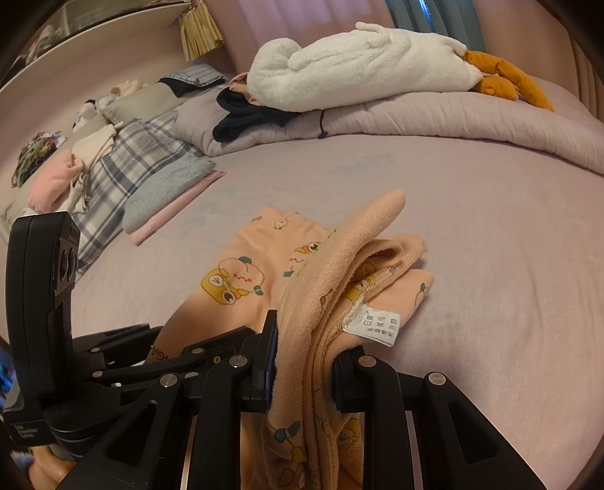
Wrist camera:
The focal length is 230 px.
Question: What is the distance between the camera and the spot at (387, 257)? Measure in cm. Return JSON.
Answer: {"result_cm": 11.9}

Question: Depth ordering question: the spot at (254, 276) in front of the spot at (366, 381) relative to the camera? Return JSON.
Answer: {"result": false}

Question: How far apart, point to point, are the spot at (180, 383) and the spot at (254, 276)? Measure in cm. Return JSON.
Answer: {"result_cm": 11.7}

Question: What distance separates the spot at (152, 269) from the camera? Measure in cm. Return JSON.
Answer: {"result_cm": 30.6}

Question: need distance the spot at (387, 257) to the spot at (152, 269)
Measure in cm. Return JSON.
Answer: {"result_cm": 33.4}

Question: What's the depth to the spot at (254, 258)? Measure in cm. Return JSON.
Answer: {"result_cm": 18.8}

